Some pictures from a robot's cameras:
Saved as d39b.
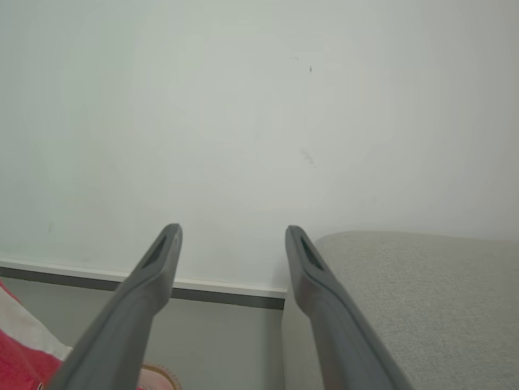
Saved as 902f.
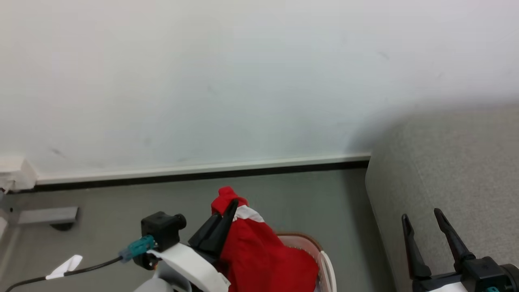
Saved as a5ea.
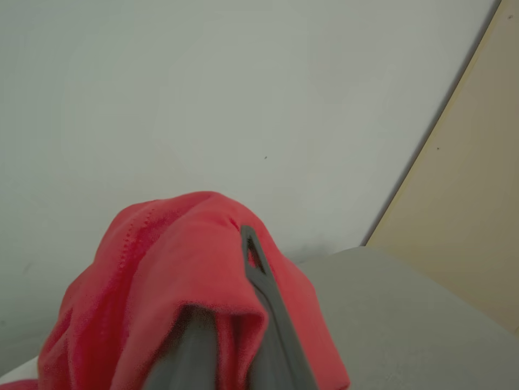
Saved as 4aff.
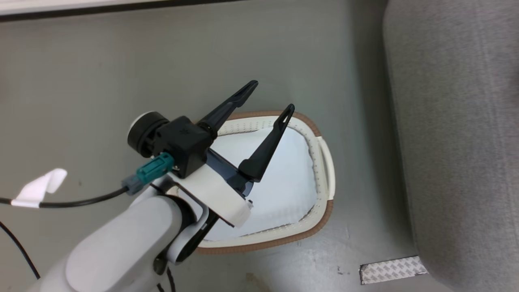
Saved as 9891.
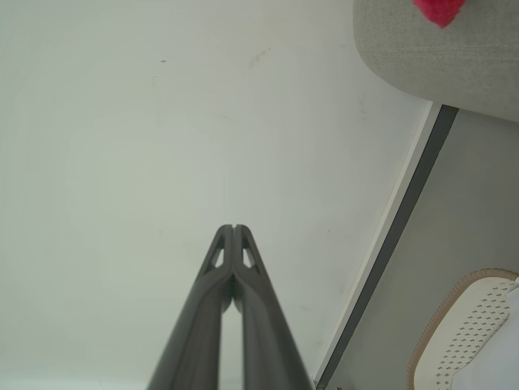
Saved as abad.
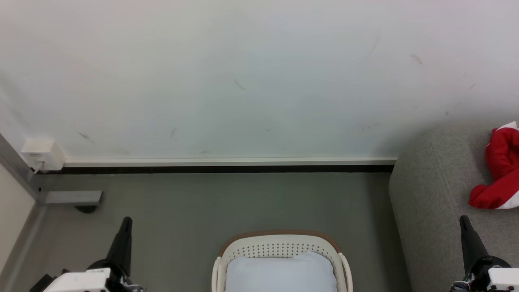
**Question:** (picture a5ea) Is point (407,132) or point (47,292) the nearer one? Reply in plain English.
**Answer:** Point (47,292) is closest.

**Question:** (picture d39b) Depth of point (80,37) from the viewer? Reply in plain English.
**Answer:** Roughly 49.0 cm from the viewpoint.

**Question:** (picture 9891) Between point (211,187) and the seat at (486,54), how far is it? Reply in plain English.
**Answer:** They're about 47.4 cm apart.

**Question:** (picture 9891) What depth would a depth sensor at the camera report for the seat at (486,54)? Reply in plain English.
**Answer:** Depth: 19.5 cm.

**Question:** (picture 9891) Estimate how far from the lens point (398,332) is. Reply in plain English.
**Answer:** Roughly 68.2 cm from the viewpoint.

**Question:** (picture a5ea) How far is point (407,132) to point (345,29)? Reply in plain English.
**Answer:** About 39.9 cm, straight-line.

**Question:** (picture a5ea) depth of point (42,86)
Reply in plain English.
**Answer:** It's about 24.5 cm away.

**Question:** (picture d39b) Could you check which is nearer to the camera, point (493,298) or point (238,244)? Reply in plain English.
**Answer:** The closer one is point (493,298).

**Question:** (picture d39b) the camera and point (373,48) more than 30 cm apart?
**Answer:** yep

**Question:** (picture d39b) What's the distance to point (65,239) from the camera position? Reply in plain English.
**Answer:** Roughly 66.0 cm from the viewpoint.

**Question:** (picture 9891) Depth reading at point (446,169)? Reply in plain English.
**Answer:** About 60.8 cm.

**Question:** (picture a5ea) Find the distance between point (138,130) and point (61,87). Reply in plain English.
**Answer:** They're about 8.9 cm apart.

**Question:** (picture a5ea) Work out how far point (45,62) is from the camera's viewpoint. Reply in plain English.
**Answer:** I'd estimate 23.9 cm.

